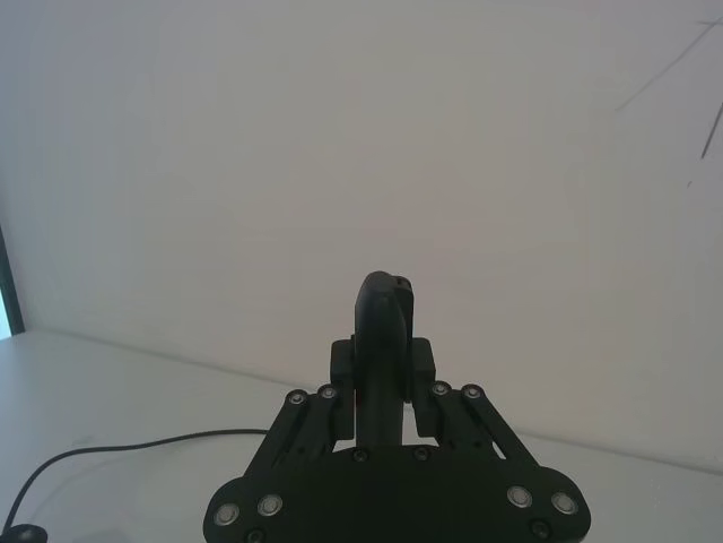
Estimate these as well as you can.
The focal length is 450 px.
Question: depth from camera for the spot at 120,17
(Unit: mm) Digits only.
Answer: 534

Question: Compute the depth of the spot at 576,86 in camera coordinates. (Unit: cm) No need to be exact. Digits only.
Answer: 40

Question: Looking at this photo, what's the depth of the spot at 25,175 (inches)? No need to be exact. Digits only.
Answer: 27

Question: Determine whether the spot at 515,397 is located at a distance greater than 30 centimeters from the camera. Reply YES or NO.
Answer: YES

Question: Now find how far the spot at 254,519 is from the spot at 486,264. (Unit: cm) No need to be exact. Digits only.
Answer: 41

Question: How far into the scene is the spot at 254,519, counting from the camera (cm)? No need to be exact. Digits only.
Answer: 10

